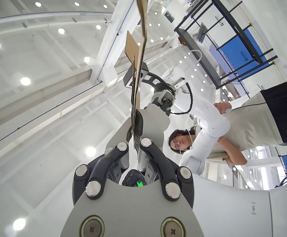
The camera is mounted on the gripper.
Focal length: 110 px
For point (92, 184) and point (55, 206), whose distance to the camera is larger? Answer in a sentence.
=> Of point (92, 184) and point (55, 206), the one with the larger depth is point (55, 206).
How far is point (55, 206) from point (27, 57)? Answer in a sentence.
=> Between point (55, 206) and point (27, 57), the distance is 3.96m.
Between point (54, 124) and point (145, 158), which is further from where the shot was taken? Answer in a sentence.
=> Of point (145, 158) and point (54, 124), the more distant from the viewpoint is point (54, 124).
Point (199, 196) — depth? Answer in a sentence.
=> Point (199, 196) sits 0.35m from the camera.
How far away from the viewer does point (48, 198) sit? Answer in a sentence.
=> Along the camera's viewing axis, point (48, 198) is 2.36m out.
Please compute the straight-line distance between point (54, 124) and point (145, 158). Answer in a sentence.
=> Taking depth into account, point (54, 124) and point (145, 158) are 3.69m apart.
